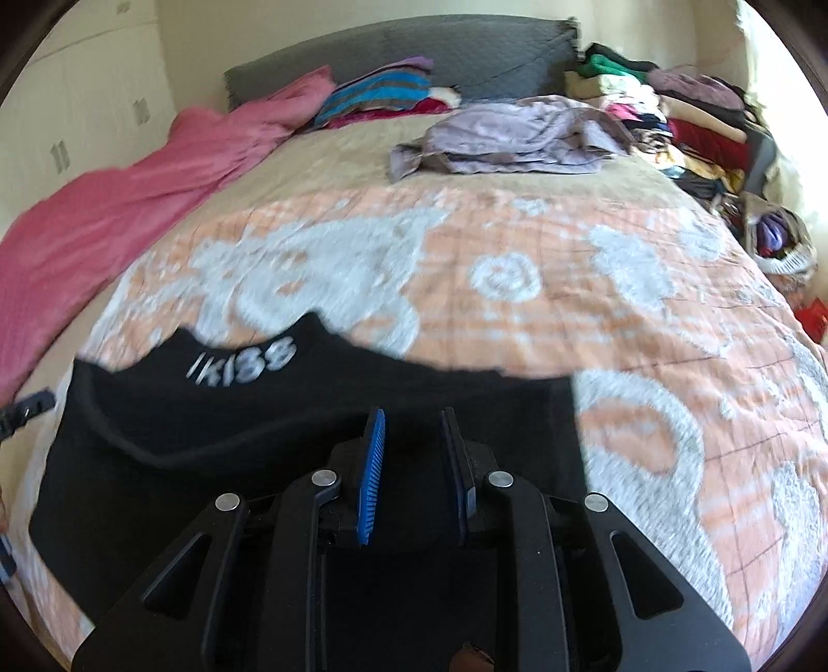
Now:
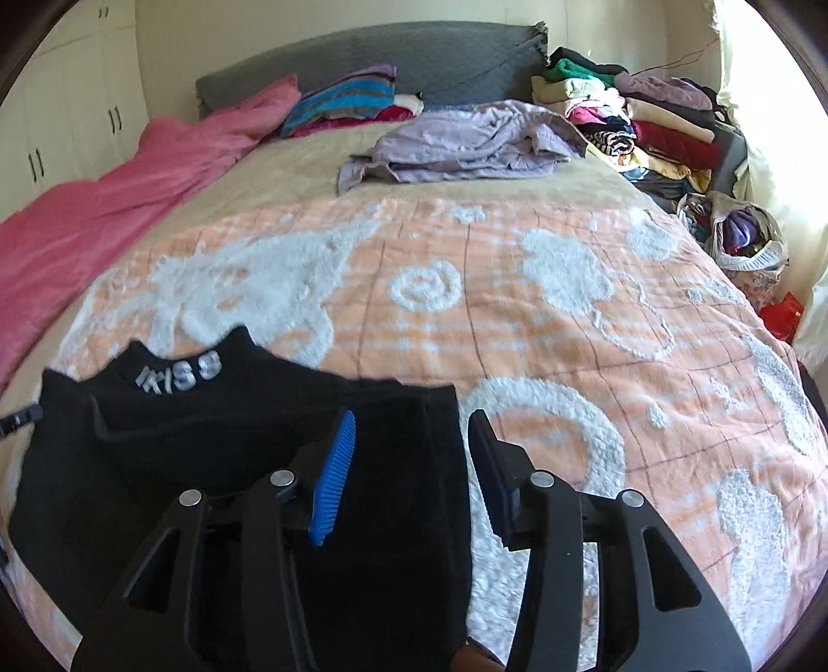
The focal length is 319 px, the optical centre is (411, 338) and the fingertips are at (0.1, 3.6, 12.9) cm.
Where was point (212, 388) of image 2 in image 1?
[279, 379]
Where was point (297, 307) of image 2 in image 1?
[372, 294]
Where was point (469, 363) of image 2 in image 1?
[561, 354]
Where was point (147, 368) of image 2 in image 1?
[204, 356]
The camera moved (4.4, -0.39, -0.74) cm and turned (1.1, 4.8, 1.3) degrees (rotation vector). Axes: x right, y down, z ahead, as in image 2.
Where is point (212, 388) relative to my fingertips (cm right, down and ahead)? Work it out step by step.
Same point in image 1: (279, 379)
Lens distortion: too large to triangulate
Estimated depth ≈ 18.5 cm
Right of the camera ≈ -13.7 cm
Down from the camera ≈ 3.4 cm
Offset = (right, down, depth) − fingertips = (-13.7, 3.4, 18.5) − (0.1, 3.6, 12.9) = (-13.8, -0.2, 5.6) cm
Between the fingers? no
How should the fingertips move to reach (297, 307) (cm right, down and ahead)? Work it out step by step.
Same point in image 1: (372, 294)
Lens distortion: too large to triangulate
Estimated depth ≈ 26.0 cm
Right of the camera ≈ -9.8 cm
Down from the camera ≈ -2.7 cm
Offset = (right, down, depth) − fingertips = (-9.8, -2.7, 26.0) − (0.1, 3.6, 12.9) = (-9.9, -6.3, 13.1) cm
Between the fingers? no
